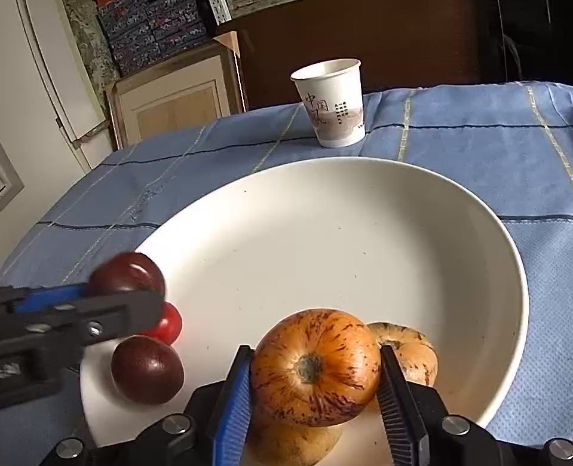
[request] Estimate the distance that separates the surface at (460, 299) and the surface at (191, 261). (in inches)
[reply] That's roughly 7.5 in.
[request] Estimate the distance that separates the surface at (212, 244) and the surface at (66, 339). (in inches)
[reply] That's roughly 7.1 in.
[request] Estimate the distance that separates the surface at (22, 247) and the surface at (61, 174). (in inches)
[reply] That's roughly 40.7 in.
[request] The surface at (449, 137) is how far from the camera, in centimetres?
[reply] The surface at (449, 137) sits about 33.7 cm away.
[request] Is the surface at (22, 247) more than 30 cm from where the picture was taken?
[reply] Yes
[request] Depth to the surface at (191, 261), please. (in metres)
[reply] Its depth is about 0.271 m.
